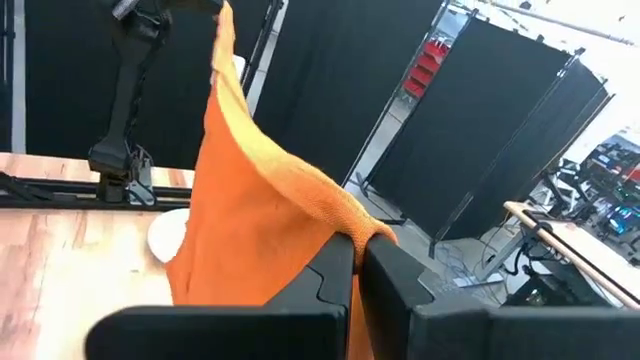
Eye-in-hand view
(1) How far is the point at (x=63, y=16) from where the picture was taken (m)? A rough figure will do.
Solution: about 1.1 m
(2) Looking at this photo, would you say the point at (x=449, y=246) is nearer to the camera than the point at (x=25, y=129)? Answer yes or no.
Solution: no
(3) Let me know the depth of the point at (x=543, y=107). [m] A rough figure will do.
Solution: about 2.4 m
(4) How far do you reckon the point at (x=78, y=342) is from the point at (x=102, y=100) (m)? A rough figure will do.
Solution: about 1.1 m
(5) does the point at (x=102, y=100) exceed 2 m in distance from the camera
Answer yes or no.
Solution: no
(6) How far away from the viewer does the point at (x=78, y=342) sit (m)? A rough figure will do.
Solution: about 0.5 m
(7) Depth estimate for the point at (x=462, y=120), please. [m] A rough figure will do.
Solution: about 2.7 m
